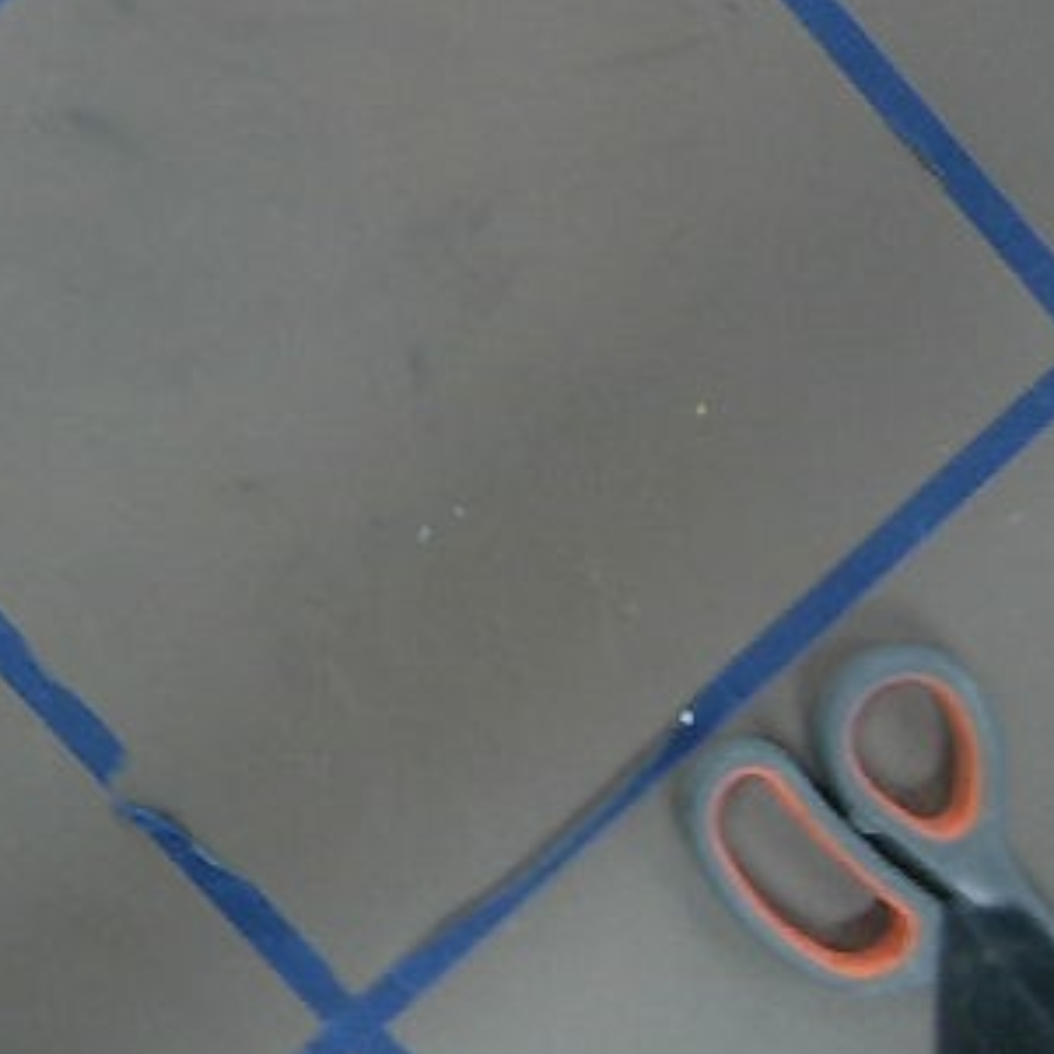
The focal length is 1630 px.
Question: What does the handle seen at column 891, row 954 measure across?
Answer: about 3.2 centimeters

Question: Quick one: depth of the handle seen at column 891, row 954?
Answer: about 38.5 centimeters

